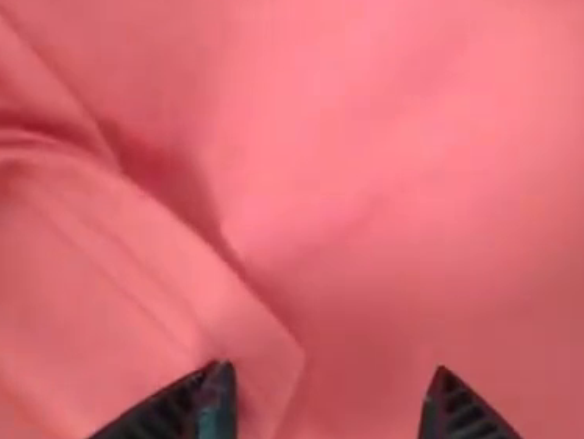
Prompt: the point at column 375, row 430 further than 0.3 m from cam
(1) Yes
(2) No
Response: (2)

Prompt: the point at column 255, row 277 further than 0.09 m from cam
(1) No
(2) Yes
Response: (2)

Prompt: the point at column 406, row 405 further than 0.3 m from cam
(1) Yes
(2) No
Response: (2)

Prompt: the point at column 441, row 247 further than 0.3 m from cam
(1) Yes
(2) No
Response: (2)

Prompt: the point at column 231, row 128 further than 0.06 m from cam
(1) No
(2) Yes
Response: (2)

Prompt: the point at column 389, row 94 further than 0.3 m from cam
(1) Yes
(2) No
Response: (2)

